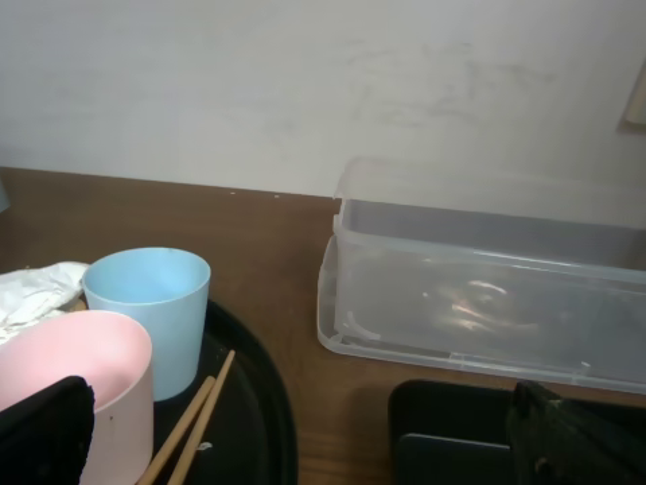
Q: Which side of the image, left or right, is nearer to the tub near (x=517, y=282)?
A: Right.
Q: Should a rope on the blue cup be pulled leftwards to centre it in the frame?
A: No.
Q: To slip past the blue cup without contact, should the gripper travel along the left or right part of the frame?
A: Right.
